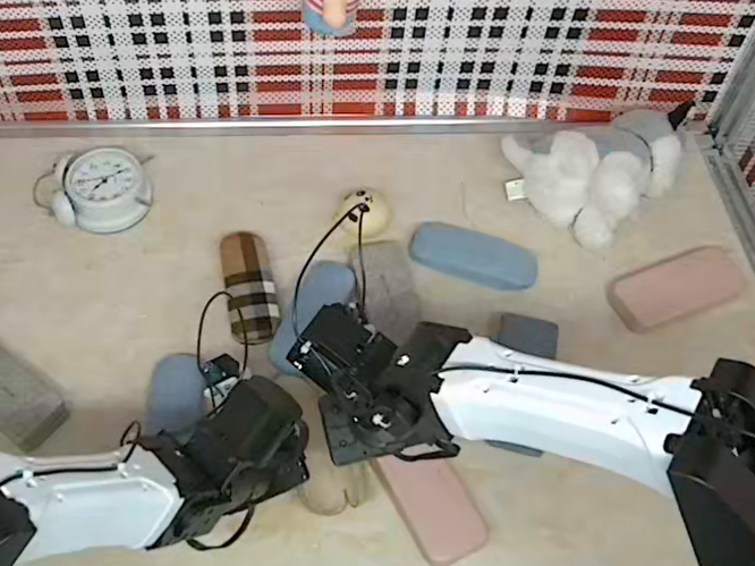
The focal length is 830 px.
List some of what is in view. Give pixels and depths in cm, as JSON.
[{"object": "white plush toy", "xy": [585, 188], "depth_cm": 106.7}, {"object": "white alarm clock", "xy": [105, 191], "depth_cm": 110.7}]
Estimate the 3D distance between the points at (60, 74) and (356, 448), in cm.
72.9
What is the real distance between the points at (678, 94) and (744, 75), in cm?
9.1
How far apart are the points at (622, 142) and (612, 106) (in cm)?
19.5
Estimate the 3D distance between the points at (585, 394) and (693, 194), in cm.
72.9
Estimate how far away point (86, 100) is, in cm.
126.3
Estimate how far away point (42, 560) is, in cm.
52.7
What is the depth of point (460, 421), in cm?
60.0
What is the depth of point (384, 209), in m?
1.133
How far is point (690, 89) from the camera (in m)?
1.235
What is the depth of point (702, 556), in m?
0.493
